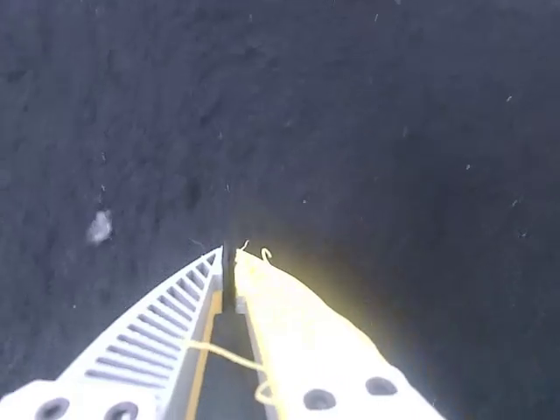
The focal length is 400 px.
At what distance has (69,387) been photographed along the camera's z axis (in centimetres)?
7.3

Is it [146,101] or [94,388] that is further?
[146,101]

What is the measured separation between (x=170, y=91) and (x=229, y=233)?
0.072m

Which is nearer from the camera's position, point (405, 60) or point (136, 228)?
point (136, 228)

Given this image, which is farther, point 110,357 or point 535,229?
point 535,229

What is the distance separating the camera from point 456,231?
18.1 cm

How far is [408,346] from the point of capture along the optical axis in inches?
6.52

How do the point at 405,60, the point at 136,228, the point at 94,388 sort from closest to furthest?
the point at 94,388 < the point at 136,228 < the point at 405,60

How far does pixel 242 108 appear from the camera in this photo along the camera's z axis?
0.608 feet

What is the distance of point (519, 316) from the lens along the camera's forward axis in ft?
0.569

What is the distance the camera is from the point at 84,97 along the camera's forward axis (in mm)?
179

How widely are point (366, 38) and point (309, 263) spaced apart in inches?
4.68

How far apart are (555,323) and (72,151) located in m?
0.223

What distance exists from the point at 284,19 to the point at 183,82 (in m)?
0.062

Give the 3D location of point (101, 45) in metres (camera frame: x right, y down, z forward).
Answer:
(-0.078, -0.074, 0.186)

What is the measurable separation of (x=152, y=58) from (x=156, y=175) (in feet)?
0.190

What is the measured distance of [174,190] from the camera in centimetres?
17.2

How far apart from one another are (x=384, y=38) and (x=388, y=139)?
55 mm

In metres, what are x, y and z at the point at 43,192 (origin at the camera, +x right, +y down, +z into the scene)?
(-0.094, -0.005, 0.166)

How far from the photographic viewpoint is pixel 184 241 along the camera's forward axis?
167 millimetres

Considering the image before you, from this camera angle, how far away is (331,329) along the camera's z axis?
90 millimetres

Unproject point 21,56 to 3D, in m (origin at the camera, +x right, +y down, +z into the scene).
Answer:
(-0.113, -0.068, 0.182)

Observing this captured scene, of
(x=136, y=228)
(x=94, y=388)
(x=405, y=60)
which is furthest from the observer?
(x=405, y=60)
